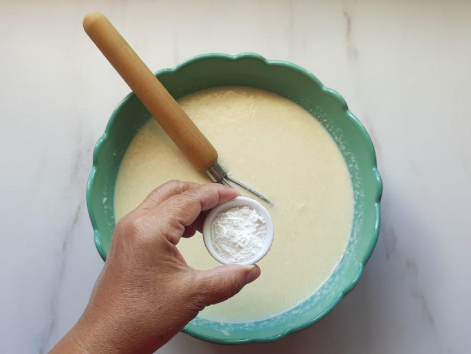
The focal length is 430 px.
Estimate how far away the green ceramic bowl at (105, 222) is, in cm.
38.0
